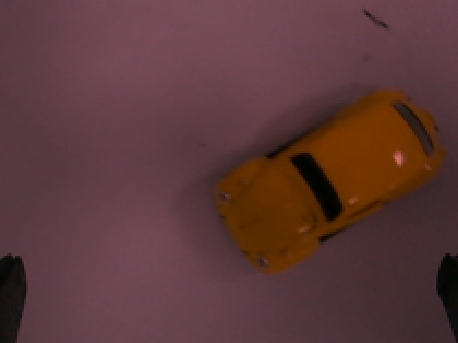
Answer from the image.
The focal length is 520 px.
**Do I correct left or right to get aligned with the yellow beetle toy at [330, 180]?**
right

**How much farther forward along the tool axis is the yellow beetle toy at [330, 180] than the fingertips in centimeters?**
9

